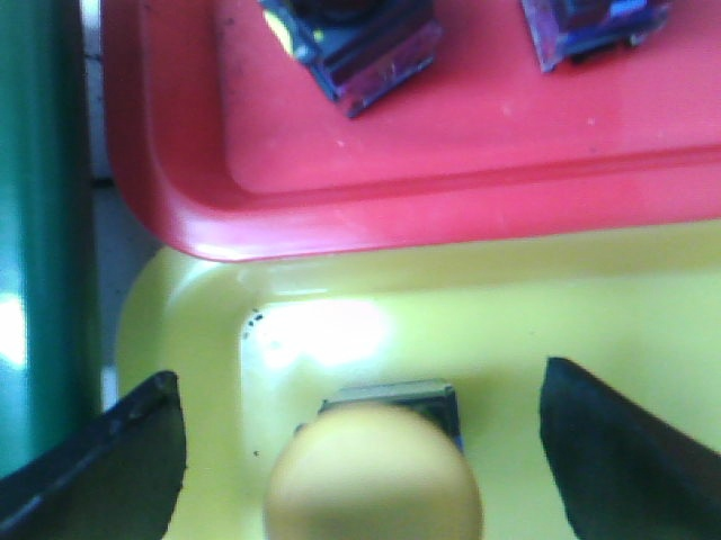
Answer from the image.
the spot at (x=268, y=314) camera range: 17.4 centimeters
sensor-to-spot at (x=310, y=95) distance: 17.8 centimeters
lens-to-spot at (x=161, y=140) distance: 15.1 centimeters
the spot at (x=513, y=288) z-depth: 16.6 centimeters
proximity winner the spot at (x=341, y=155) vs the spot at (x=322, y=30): the spot at (x=322, y=30)
